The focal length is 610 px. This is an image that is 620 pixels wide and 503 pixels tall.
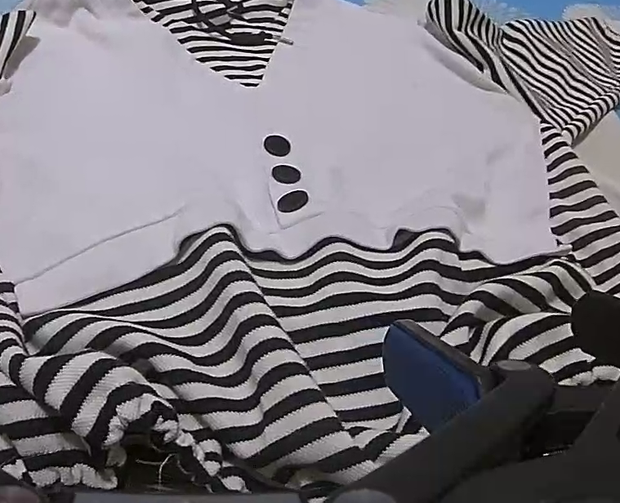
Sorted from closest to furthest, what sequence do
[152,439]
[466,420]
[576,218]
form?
[466,420]
[152,439]
[576,218]

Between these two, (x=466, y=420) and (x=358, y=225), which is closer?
(x=466, y=420)

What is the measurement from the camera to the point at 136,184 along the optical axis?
0.386 meters

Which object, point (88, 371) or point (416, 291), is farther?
point (416, 291)

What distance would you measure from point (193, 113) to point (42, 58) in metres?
0.154

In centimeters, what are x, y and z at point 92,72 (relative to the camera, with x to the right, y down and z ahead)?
(-18.4, -15.3, 47.9)

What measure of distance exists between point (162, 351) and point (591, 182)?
0.350 meters

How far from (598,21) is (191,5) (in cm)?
52.2

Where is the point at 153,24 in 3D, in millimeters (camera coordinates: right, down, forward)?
(-145, -216, 534)

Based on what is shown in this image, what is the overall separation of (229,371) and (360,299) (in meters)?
0.089

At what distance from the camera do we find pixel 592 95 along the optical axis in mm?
554

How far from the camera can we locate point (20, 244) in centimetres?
31.3

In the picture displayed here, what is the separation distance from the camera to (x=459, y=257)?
0.365 m

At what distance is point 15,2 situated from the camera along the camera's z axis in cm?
56.3

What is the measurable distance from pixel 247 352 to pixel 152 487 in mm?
73

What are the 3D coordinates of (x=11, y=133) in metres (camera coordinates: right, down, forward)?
(-0.221, -0.086, 0.407)

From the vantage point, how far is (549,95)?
0.535 meters

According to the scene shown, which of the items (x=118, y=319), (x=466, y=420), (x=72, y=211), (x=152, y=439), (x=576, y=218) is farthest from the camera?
(x=576, y=218)

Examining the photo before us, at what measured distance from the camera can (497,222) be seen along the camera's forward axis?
1.338 feet

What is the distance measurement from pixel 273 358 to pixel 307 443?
0.143ft

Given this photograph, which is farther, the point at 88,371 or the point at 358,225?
the point at 358,225

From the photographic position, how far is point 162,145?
42.5 cm

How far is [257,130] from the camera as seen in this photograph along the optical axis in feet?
1.476
